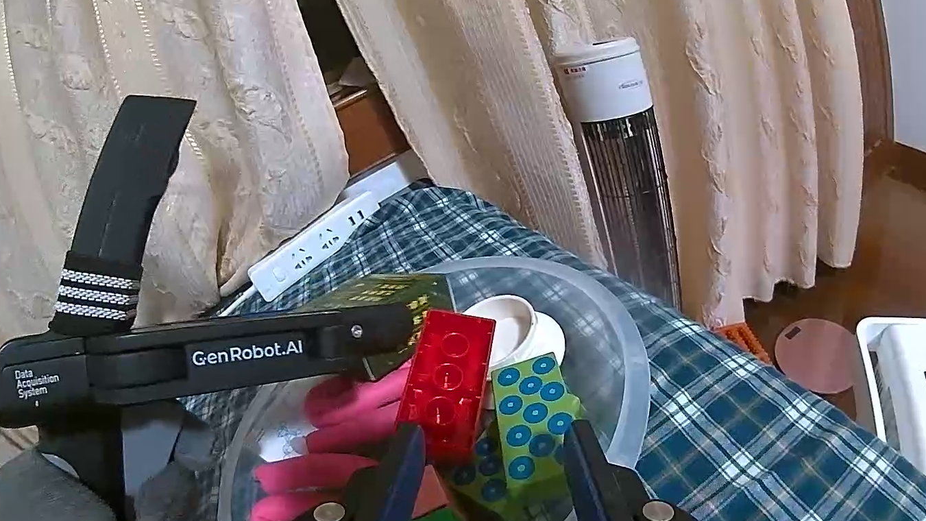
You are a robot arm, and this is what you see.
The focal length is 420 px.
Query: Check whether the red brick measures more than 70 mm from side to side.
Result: no
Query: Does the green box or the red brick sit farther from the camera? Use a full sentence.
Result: In this photo, of the green box and the red brick, the more distant one is the green box.
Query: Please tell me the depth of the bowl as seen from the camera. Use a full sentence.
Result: The distance from the camera to the bowl is 150 mm.
